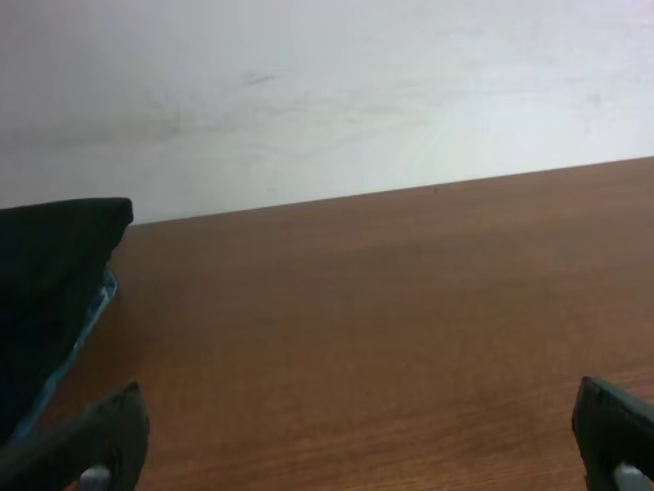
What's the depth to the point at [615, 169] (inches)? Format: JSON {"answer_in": 23.6}
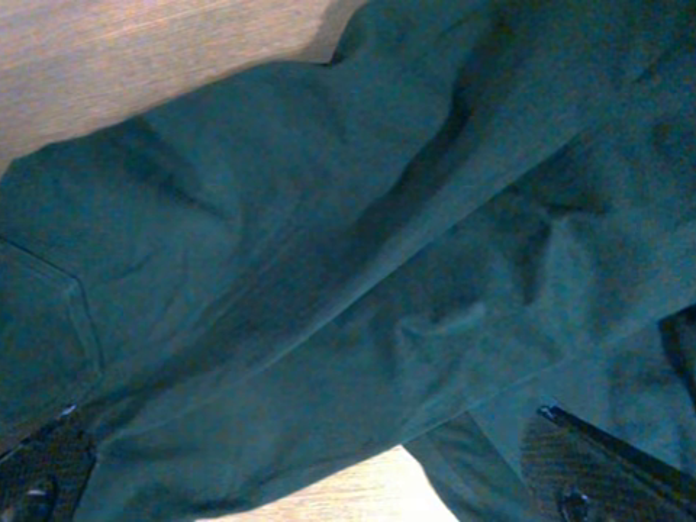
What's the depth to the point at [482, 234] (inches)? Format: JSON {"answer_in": 12.5}
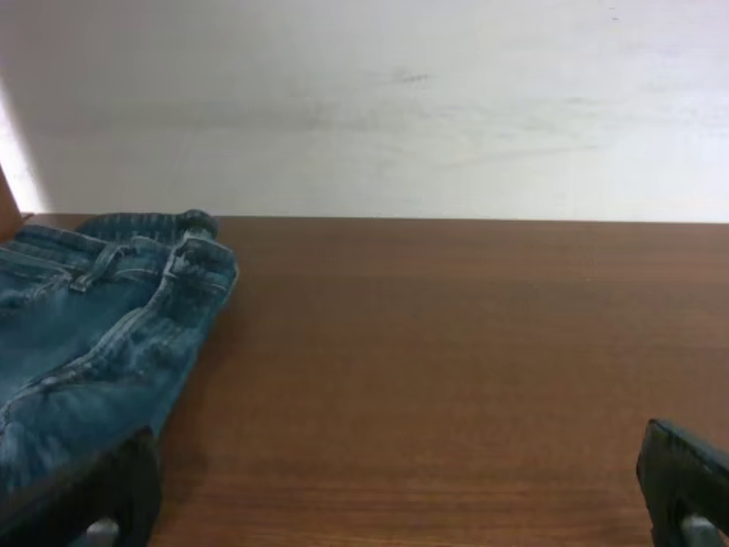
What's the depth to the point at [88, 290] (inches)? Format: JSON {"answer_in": 16.6}
